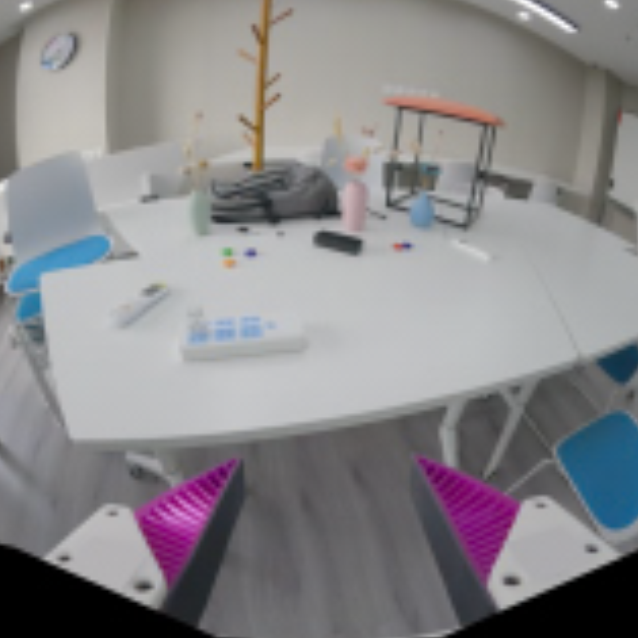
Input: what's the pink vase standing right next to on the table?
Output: The pink vase is next to the grey backpack.
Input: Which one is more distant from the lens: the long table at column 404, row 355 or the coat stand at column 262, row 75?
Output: The coat stand.
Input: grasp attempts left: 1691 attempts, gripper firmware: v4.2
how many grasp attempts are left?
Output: There are 1691 attempts left.
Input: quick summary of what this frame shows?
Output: A gripper with magenta-lined fingers faces a white table in a meeting-type room, with a power strip, a grey bag, vases and small items on it, and blue-seated chairs around.
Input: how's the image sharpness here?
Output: Low resolution and a bit blurry
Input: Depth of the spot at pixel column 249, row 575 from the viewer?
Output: Around 91.5 cm.
